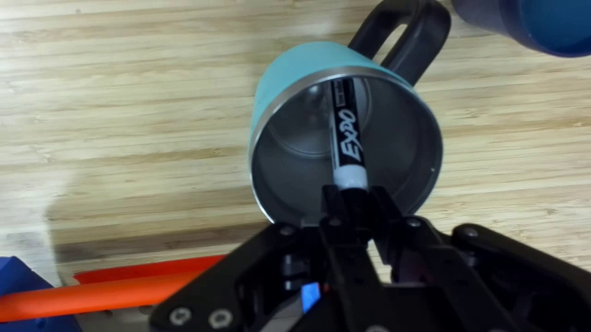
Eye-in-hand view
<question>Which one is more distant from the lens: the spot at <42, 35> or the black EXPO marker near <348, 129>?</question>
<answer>spot at <42, 35></answer>
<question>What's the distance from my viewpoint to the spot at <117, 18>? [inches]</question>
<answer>8.8</answer>
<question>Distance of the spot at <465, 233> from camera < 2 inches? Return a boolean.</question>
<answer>False</answer>
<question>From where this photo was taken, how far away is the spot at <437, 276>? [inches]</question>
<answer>3.6</answer>
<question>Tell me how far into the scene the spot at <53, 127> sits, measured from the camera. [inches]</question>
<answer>9.9</answer>
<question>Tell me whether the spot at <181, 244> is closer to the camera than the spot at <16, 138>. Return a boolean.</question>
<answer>False</answer>
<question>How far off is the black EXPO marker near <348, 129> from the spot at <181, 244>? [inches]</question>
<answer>8.1</answer>
